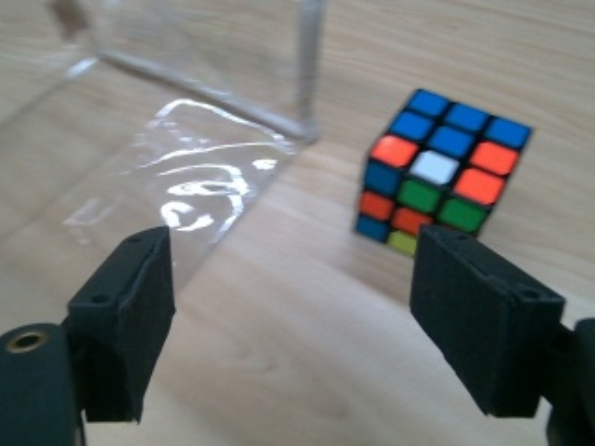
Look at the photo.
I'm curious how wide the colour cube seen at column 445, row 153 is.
5.4 centimeters
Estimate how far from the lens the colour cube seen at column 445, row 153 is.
17.7 centimeters
